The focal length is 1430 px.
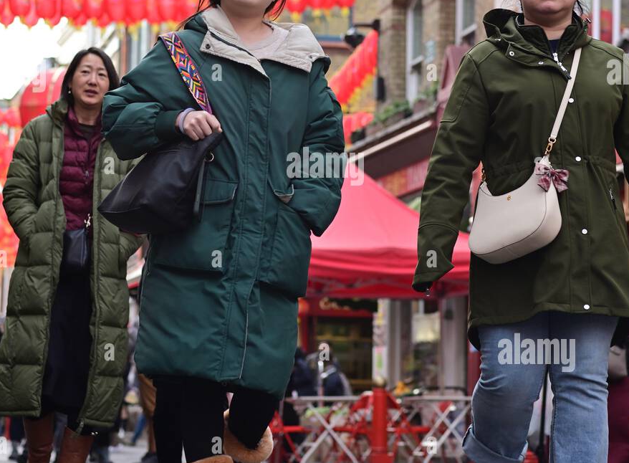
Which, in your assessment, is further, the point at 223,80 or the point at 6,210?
the point at 6,210

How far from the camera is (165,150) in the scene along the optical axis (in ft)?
15.1

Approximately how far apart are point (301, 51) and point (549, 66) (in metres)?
0.87

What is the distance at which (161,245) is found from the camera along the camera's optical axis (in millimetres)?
4631

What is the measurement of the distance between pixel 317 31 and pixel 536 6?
29.7m

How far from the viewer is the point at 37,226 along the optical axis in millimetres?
6385

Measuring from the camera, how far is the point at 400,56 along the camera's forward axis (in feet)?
87.0

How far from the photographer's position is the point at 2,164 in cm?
2555

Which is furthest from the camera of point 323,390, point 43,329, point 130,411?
point 130,411

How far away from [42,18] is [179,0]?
5.20ft

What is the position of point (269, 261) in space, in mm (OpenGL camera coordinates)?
(-146, -97, -4602)

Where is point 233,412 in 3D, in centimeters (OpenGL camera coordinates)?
(-27, -62, -490)

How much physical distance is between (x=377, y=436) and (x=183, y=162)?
10.1m

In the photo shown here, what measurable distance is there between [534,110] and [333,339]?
2660cm

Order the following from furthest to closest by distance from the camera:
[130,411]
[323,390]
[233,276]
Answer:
[130,411]
[323,390]
[233,276]

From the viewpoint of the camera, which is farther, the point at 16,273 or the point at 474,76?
the point at 16,273

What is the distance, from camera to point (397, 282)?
44.0ft

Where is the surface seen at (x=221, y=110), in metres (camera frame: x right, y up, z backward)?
(-0.31, 0.40, -4.71)

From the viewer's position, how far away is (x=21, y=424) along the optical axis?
626 inches

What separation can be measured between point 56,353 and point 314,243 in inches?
261

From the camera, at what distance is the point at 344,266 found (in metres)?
12.7

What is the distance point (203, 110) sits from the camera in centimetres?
467
